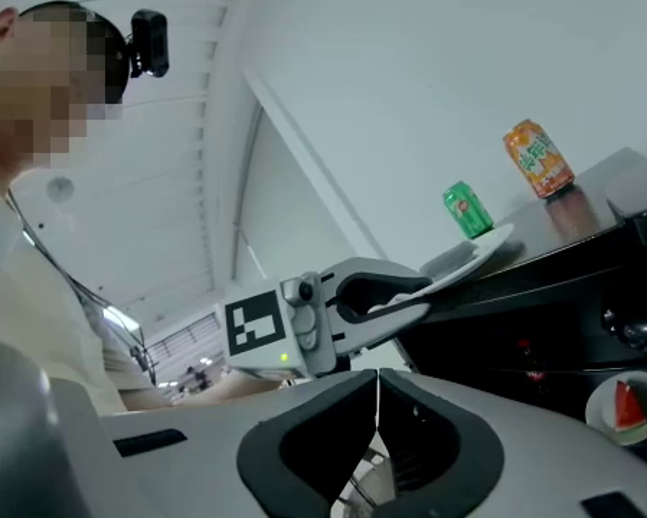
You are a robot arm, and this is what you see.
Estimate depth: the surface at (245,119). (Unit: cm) Roughly 151.0 cm.
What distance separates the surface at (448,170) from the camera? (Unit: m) Roughly 0.476 m.
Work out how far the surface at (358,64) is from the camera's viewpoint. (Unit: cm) 56.7 cm from the camera.
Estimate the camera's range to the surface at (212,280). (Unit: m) I'd estimate 3.945 m.
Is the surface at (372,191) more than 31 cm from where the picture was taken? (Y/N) Y
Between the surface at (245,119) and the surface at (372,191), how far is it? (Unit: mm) Looks like 1387 mm.
